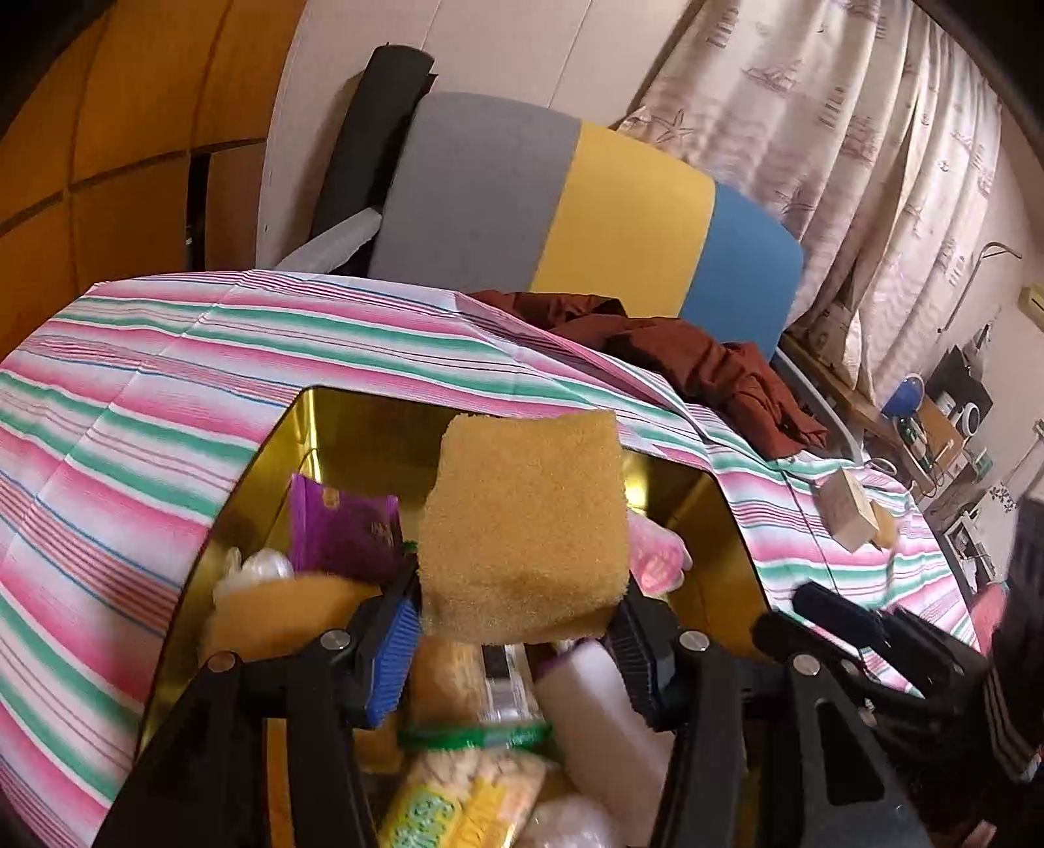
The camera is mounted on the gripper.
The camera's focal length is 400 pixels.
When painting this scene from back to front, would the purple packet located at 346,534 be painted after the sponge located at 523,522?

No.

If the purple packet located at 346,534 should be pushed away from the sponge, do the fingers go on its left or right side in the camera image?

Right.

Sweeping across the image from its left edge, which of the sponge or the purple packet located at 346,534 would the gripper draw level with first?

The purple packet.

